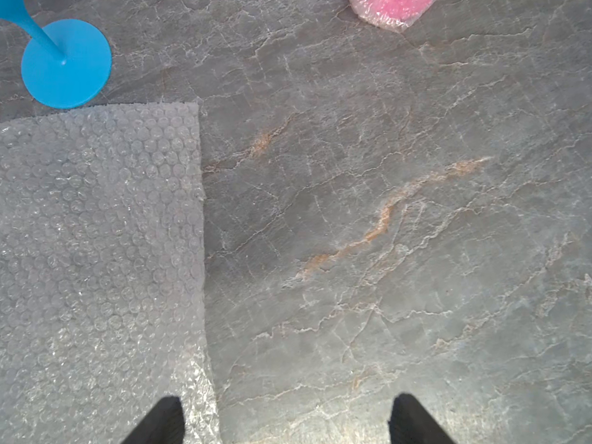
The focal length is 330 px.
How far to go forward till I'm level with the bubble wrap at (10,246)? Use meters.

0.158 metres

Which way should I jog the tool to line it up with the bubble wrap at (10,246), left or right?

left

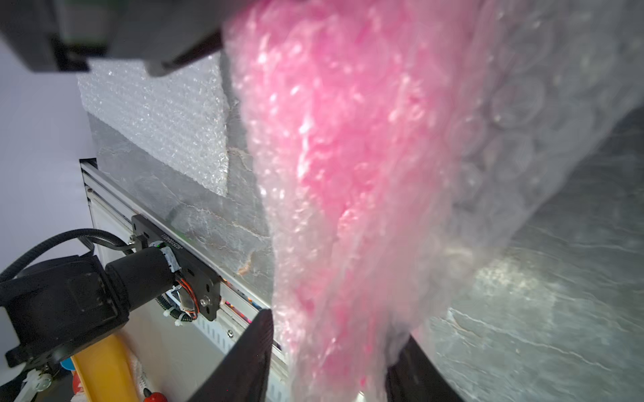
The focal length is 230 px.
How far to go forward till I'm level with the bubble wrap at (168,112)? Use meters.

0.182 metres

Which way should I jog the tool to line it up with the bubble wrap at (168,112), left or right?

left

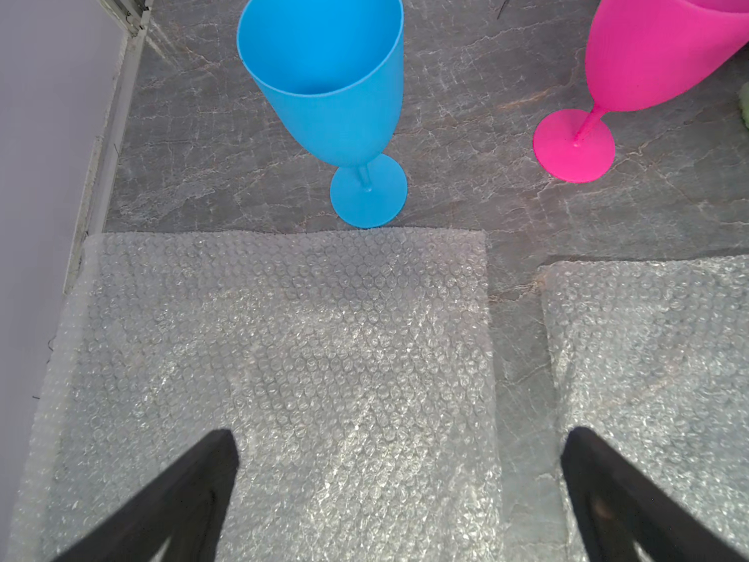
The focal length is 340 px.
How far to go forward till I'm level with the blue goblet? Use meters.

0.181 metres

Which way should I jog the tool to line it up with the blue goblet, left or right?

left

